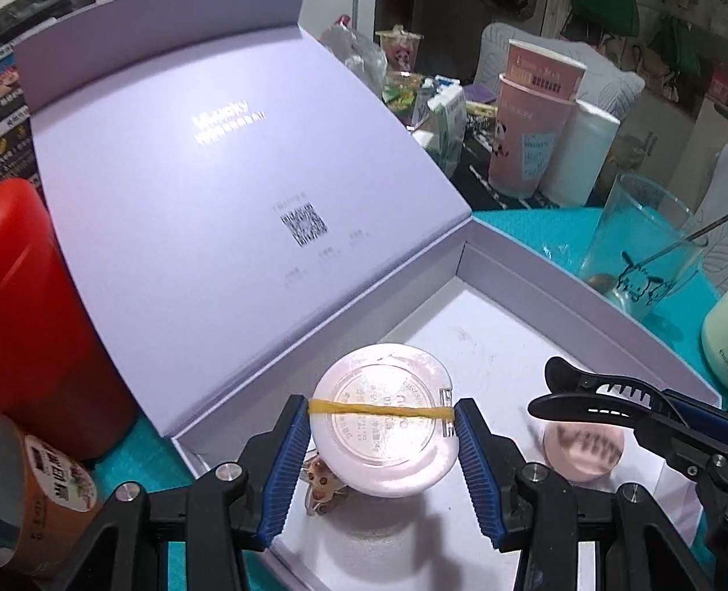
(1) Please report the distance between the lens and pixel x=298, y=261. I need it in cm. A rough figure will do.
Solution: 17 cm
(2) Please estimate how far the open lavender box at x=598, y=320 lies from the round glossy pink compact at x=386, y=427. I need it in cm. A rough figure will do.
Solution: 17 cm
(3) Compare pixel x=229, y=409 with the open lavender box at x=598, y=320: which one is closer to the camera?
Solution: pixel x=229, y=409
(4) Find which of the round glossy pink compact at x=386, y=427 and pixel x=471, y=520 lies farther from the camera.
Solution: pixel x=471, y=520
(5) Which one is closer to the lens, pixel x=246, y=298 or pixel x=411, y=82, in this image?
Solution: pixel x=246, y=298
